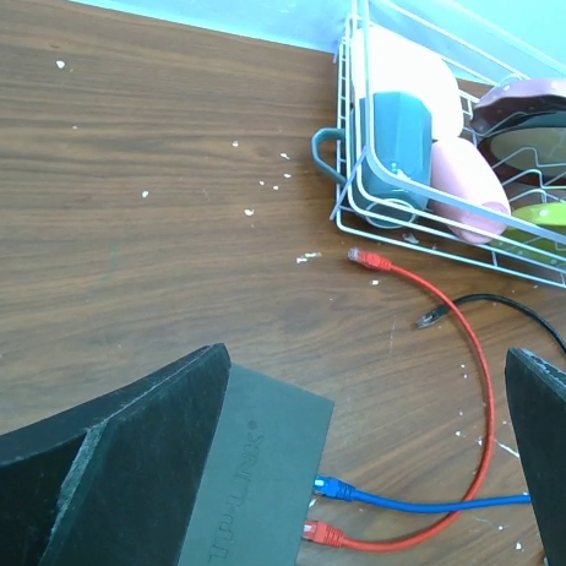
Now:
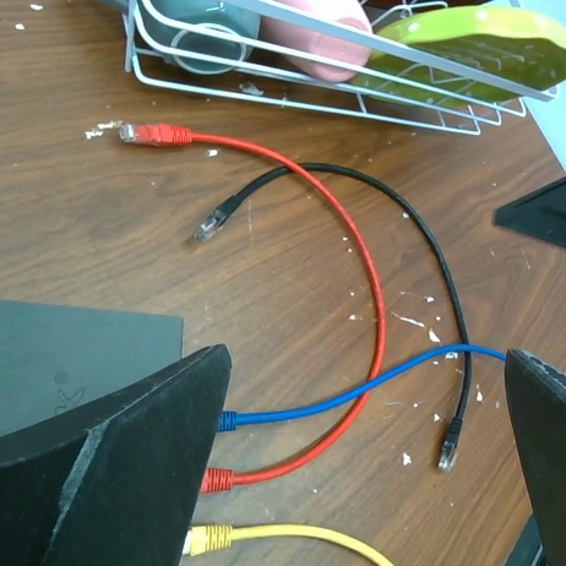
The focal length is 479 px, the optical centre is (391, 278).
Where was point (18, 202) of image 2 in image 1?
[249, 300]
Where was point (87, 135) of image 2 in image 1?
[297, 260]
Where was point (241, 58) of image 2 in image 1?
[411, 220]
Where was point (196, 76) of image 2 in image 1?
[376, 228]
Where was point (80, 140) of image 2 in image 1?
[292, 263]
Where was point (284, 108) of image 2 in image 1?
[432, 255]
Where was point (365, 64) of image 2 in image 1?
[501, 233]
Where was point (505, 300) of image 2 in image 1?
out of view
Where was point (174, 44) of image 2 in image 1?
[368, 209]
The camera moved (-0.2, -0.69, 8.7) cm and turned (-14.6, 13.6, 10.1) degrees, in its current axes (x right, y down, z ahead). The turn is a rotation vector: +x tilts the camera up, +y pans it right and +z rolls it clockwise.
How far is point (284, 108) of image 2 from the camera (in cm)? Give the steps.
Match in image 1: (432, 255)
Lens distortion: small
With the camera's turn undone = (432, 255) rotated by (14.6, -13.6, -10.1) degrees = (301, 131)
Parallax in y = 131 - 108 = 23 px
Pixels from centre = 131 - 278 = -147 px
Depth = (focal length · move down - pixels from centre · move ahead) / parallax = (479 · (-0.69) - (-147) · 8.7) / 23 = (-330.51 - (-1278.9)) / 23 = 948.39 / 23 = 41.2 cm
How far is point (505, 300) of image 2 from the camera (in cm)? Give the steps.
Match in image 1: out of view, so can't triangulate
Depth ≈ 50.7 cm
